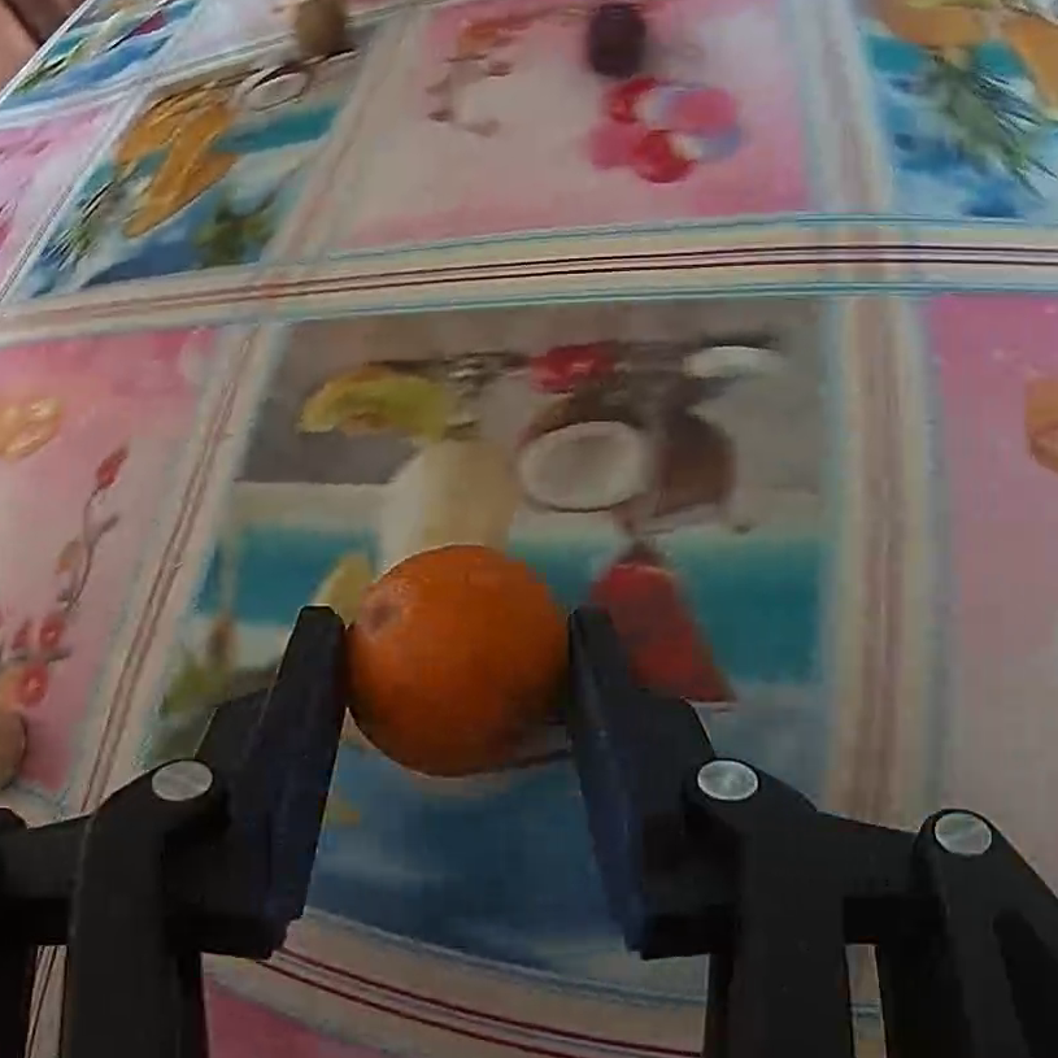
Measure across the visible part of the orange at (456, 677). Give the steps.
Physical span ~ 3.3 cm
Edges: (456, 545), (456, 774)
Span in pixels = 774 - 545 = 229 px
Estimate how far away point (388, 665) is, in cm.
10.4
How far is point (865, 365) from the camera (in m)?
0.130
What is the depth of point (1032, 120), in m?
0.143
